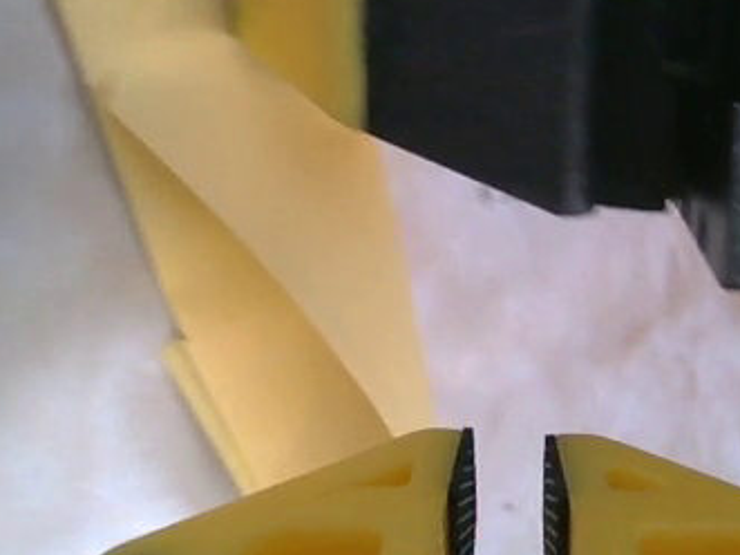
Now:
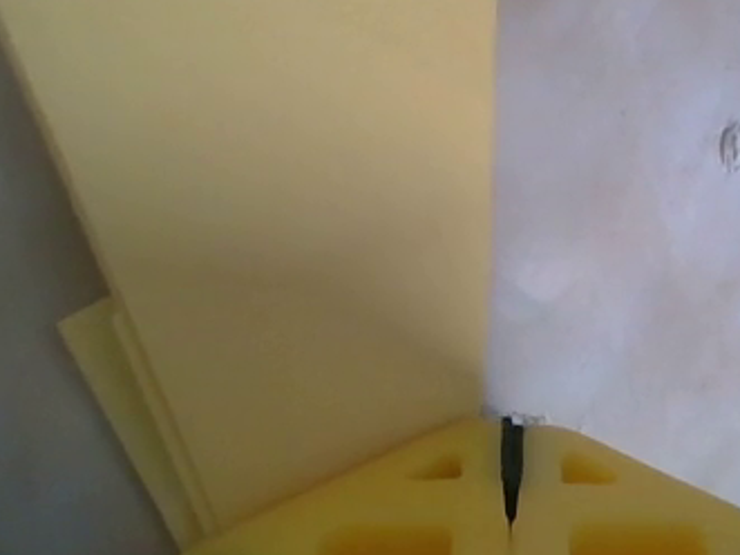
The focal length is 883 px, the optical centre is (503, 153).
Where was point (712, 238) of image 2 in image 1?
[479, 254]
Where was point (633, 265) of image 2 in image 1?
[425, 271]
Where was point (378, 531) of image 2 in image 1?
moved
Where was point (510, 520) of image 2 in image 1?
on the gripper
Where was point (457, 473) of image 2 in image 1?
on the gripper
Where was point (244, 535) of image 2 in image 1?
on the gripper
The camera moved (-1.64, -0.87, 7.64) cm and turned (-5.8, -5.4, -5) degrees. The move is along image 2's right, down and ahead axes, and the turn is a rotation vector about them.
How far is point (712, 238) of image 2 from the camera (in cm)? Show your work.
Match in image 1: (479, 254)
Lens distortion: small
With the camera's turn undone = (479, 254) rotated by (5.8, 5.4, 5) degrees = (557, 165)
Parallax in x = 557 − 712 = -155 px
Pixels from centre = 557 − 503 = 54 px
Depth = (focal length × move right − pixels from centre × move ahead) / parallax = (883 × (-1.64) − 54 × 7.64) / (-155) = (-1448.12 − 412.56) / (-155) = -1860.68 / (-155) = 12.0 cm
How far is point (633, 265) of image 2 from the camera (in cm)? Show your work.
Match in image 1: (425, 271)
Lens distortion: small
With the camera's turn undone = (425, 271) rotated by (5.8, 5.4, 5) degrees = (503, 177)
Parallax in x = 503 − 633 = -130 px
Pixels from centre = 503 − 503 = 0 px
Depth = (focal length × move right − pixels from centre × move ahead) / parallax = (883 × (-1.64) − 0 × 7.64) / (-130) = (-1448.12 − 0) / (-130) = -1448.12 / (-130) = 11.1 cm
